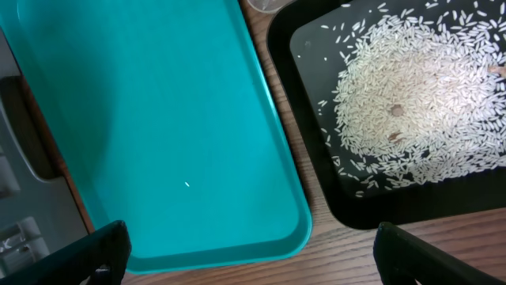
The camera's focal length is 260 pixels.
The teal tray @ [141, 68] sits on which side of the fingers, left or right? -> Left!
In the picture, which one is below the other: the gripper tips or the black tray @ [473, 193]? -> In the picture, the gripper tips are below the black tray @ [473, 193].
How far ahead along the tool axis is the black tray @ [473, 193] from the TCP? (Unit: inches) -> 3.6 inches ahead.
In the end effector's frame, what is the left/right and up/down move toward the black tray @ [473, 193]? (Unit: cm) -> Shift 17.1 centimetres right and 4.7 centimetres down.
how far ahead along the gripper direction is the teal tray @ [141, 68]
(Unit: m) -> 0.225 metres ahead.
